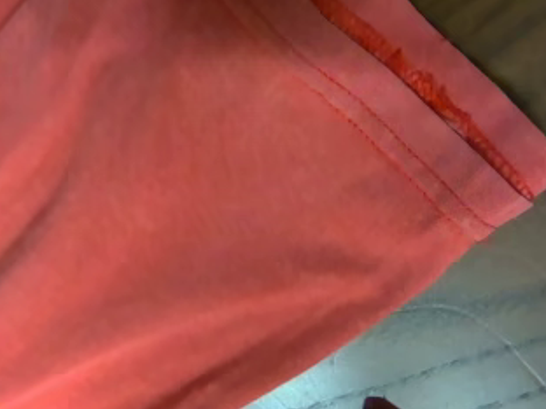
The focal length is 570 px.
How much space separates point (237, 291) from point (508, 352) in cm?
9.5

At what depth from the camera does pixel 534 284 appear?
0.662 ft

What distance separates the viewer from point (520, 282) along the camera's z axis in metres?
0.202

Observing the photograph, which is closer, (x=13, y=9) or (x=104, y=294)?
(x=13, y=9)

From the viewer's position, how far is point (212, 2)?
0.611 feet

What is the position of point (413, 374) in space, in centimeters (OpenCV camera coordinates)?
(5.0, 6.2, 21.2)

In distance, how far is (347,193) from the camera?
19.9cm

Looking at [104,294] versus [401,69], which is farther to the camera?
[104,294]

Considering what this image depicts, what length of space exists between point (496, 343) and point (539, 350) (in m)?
0.014

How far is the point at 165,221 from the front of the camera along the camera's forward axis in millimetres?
206

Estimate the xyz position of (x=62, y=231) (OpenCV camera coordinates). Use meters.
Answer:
(-0.081, 0.010, 0.209)

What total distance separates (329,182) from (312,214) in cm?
1.2

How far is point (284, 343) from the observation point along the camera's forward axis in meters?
0.212

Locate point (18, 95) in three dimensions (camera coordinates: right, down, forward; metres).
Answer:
(-0.093, -0.040, 0.198)

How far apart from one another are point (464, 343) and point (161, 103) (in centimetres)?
13.4

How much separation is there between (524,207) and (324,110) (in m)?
0.070

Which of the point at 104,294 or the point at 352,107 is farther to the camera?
the point at 104,294

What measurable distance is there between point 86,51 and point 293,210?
0.091 meters

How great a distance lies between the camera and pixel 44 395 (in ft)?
0.737

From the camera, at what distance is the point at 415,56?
187 mm

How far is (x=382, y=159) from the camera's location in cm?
19.6
